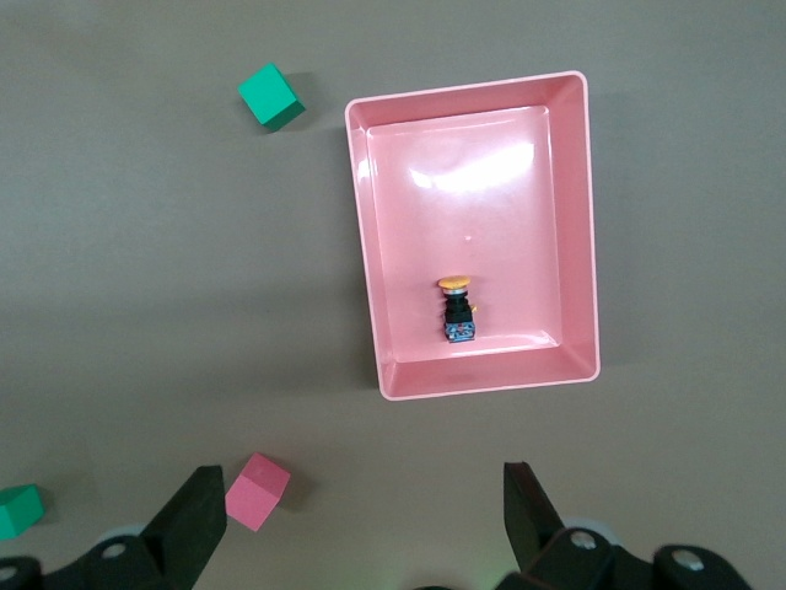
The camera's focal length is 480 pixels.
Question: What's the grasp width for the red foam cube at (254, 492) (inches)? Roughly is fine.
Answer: It's about 2 inches across.

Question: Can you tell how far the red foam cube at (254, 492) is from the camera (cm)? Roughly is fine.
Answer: Around 60 centimetres.

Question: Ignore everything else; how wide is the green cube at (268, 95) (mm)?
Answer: I'd put it at 50 millimetres.

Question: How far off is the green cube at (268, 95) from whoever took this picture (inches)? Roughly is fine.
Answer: The depth is 20 inches.

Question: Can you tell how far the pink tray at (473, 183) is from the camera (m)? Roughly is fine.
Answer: Its depth is about 0.57 metres.

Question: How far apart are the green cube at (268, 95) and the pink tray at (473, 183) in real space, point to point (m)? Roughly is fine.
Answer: It's about 0.25 metres.

